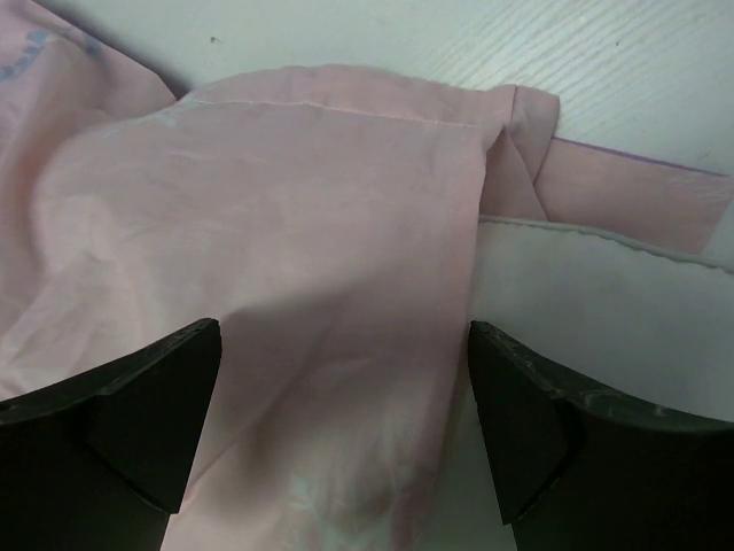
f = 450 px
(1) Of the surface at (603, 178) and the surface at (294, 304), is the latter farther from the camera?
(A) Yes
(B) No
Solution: B
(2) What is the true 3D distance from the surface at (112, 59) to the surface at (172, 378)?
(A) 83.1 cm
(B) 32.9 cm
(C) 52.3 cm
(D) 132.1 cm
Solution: B
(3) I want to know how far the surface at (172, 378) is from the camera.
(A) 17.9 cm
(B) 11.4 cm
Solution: B
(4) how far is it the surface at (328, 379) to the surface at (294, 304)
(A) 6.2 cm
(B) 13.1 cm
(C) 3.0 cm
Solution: C
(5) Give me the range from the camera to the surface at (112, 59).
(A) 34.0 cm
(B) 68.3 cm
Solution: A
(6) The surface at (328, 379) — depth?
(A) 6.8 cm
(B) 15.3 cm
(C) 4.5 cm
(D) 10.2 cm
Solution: B
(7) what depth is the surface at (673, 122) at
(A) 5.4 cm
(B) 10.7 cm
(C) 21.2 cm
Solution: C
